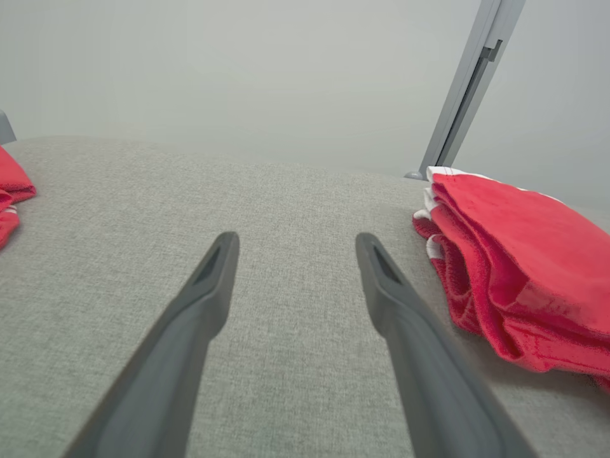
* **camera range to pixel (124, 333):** 169 millimetres.
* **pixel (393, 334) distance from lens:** 76 millimetres.
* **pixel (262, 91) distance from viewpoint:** 593 millimetres.
